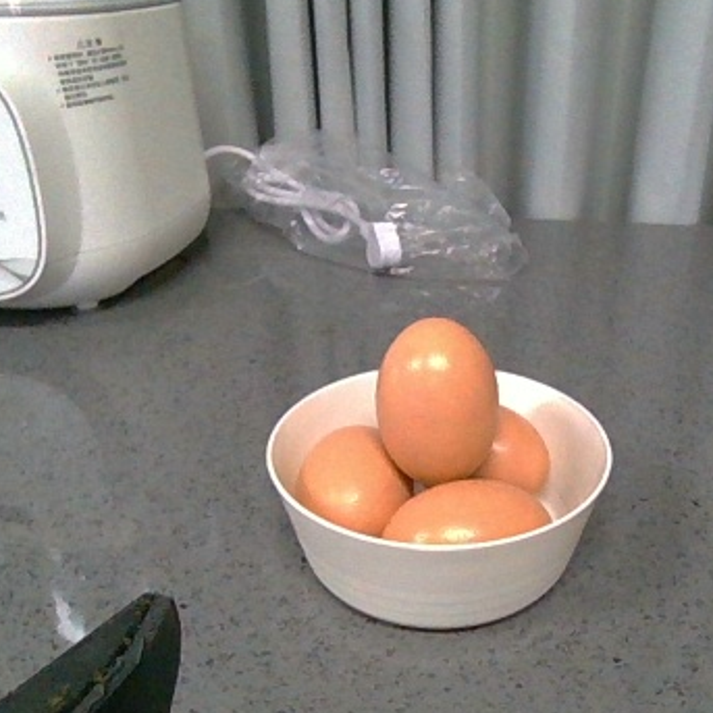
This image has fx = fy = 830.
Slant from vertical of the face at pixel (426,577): 16°
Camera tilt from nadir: 65°
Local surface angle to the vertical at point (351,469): 79°
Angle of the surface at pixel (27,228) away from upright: 2°
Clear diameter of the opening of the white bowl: 4.4 inches
